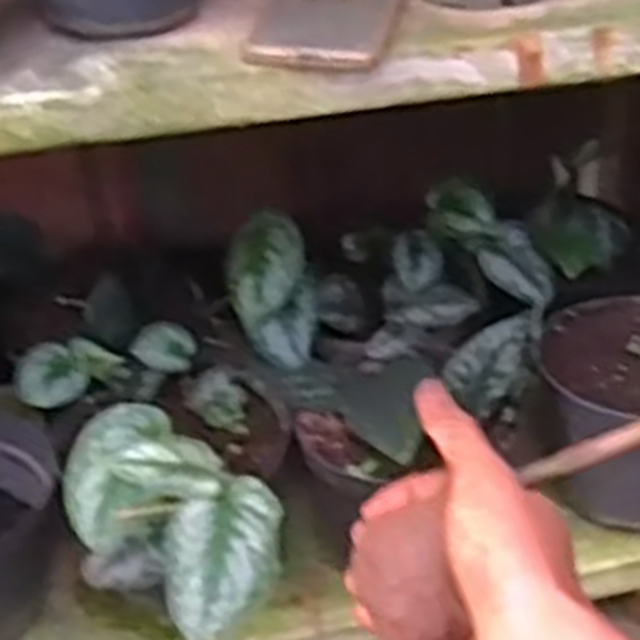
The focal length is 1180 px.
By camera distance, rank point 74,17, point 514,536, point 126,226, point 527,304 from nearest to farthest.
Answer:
1. point 514,536
2. point 74,17
3. point 527,304
4. point 126,226

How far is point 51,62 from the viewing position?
0.657 metres

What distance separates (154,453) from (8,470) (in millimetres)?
238

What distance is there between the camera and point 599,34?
676mm

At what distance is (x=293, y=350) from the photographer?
93.2cm

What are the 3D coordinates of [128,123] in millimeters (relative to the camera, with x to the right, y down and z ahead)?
(-106, -109, 645)

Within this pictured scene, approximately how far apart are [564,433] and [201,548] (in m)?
0.336

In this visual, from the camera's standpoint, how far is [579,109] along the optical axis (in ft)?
3.825

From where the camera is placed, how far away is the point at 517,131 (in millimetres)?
1180

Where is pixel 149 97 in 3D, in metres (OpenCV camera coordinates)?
(-0.092, -0.121, 0.632)

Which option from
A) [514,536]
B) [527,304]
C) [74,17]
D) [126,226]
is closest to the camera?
[514,536]

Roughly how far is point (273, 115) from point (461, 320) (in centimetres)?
39.9

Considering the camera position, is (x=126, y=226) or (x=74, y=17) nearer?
(x=74, y=17)

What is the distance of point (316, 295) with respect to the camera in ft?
3.243

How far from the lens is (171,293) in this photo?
3.448ft

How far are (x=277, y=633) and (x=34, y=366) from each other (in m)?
0.269

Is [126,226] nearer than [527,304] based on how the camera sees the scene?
No

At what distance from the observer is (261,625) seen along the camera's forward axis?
2.982 feet

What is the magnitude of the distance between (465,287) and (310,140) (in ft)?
0.884

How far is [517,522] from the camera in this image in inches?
18.98

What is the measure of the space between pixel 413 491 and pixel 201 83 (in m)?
0.248

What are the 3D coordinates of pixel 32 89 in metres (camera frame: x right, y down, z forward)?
(-0.157, -0.126, 0.637)
